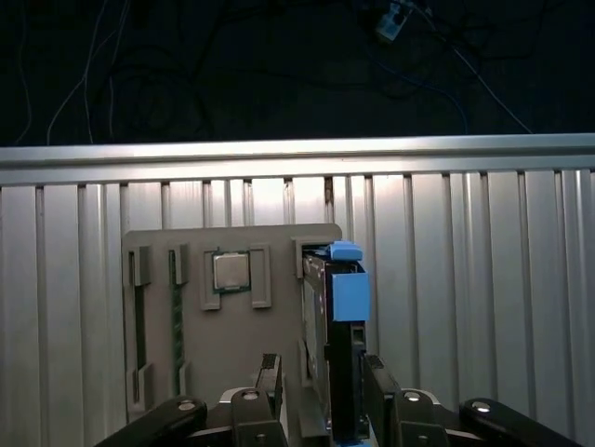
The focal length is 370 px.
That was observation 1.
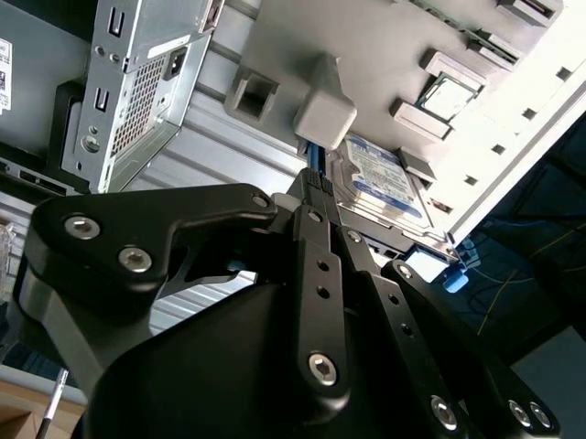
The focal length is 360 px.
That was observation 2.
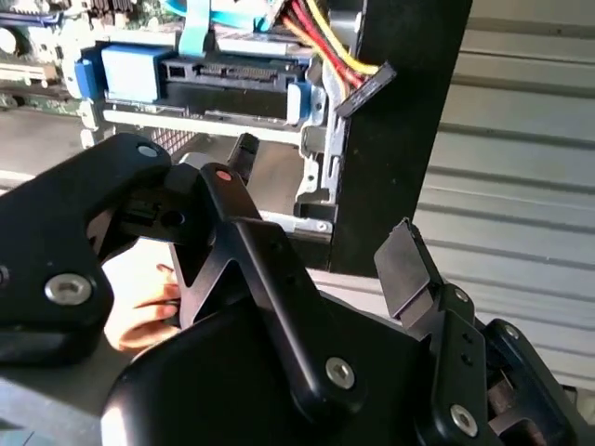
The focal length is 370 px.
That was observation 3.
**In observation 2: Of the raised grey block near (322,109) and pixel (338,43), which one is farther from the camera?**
pixel (338,43)

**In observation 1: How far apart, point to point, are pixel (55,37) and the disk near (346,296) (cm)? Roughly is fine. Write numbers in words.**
one hundred forty-four centimetres

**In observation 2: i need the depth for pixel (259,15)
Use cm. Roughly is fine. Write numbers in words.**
thirty centimetres

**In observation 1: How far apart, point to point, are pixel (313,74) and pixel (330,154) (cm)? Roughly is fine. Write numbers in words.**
ninety-four centimetres

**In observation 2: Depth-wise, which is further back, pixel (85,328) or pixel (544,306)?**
pixel (544,306)

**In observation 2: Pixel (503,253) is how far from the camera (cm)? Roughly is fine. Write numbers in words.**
one hundred thirty-eight centimetres

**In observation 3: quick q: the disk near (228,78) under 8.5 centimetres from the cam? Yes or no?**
no

